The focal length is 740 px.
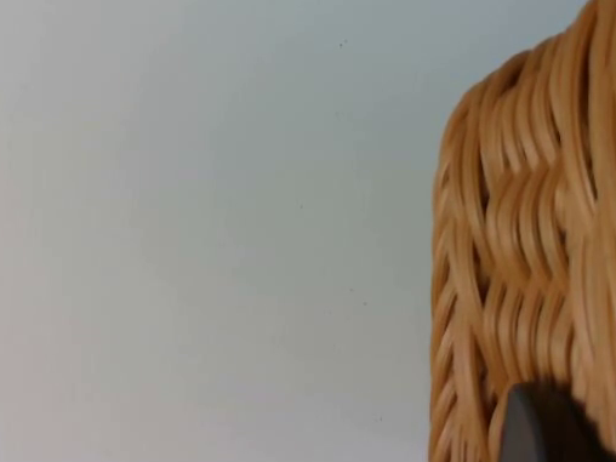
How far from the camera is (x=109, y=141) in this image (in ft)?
1.086

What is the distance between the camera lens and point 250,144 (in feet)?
1.141

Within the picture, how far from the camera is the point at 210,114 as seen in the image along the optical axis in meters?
0.344

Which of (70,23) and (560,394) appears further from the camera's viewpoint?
(70,23)

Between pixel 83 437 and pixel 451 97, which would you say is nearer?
pixel 83 437

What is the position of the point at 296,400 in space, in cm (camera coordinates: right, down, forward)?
(-0.5, 7.8, 34.2)

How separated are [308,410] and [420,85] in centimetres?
16.9

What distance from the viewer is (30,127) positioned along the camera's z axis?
1.059 ft

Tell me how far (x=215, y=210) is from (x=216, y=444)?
0.341ft

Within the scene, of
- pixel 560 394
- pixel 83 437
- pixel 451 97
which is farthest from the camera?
pixel 451 97

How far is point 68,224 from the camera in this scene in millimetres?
323

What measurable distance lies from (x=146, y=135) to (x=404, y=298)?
14.4 centimetres

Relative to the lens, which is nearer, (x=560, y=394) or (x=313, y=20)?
(x=560, y=394)

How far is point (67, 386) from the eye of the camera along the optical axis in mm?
317

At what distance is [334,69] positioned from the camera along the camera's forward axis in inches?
14.30

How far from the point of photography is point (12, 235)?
1.039ft

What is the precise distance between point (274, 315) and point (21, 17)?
0.565 feet

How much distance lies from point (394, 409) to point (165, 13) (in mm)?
214

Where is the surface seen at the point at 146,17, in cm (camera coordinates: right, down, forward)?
(-7.4, -9.8, 34.2)

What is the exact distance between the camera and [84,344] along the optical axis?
12.59 inches

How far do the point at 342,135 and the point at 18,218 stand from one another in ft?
0.496

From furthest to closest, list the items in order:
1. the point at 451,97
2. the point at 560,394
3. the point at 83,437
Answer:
the point at 451,97, the point at 83,437, the point at 560,394

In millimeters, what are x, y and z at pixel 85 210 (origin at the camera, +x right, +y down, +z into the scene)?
(-97, -9, 326)
